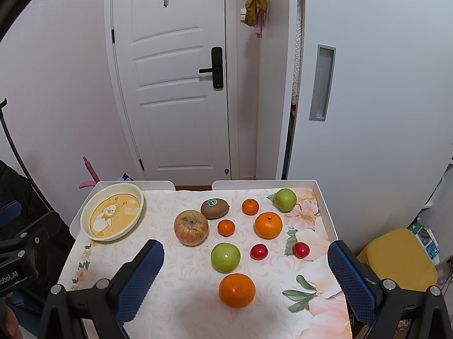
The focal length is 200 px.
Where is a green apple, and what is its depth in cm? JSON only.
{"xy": [225, 257], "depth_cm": 32.0}
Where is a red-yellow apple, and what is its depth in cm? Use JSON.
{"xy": [190, 226], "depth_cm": 35.4}
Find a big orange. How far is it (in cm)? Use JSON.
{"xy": [236, 290], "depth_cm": 27.0}
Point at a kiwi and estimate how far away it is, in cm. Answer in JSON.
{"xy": [214, 208], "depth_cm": 42.3}
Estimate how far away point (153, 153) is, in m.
1.40
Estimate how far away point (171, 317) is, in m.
0.27
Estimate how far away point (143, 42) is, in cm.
83.9
